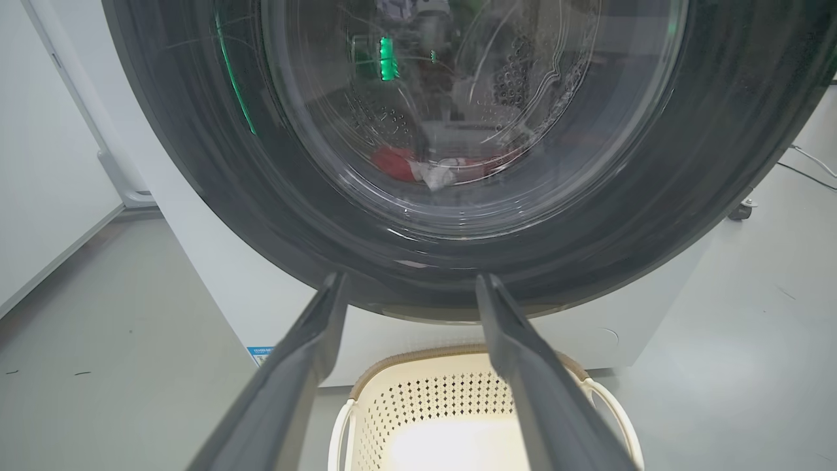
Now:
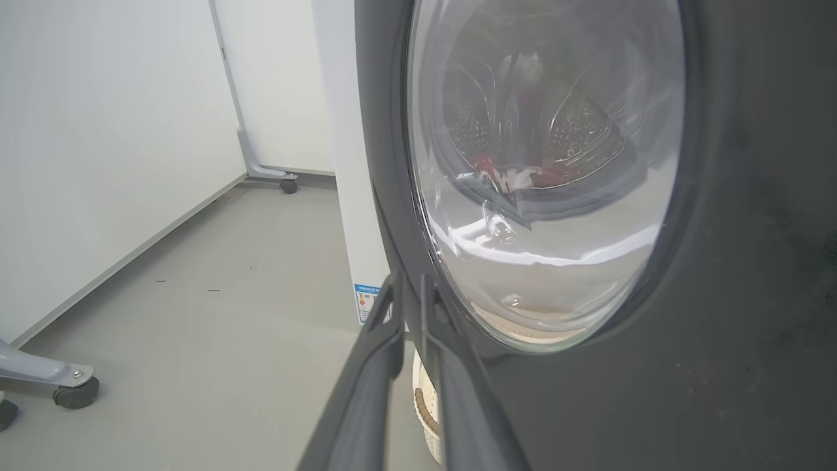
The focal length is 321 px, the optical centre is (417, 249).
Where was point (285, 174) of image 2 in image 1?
hidden
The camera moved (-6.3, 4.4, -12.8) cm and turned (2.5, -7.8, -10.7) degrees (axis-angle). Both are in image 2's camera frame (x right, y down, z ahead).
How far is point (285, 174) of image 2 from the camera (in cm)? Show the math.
Match in image 1: hidden, so can't triangulate
Depth ≈ 110.6 cm
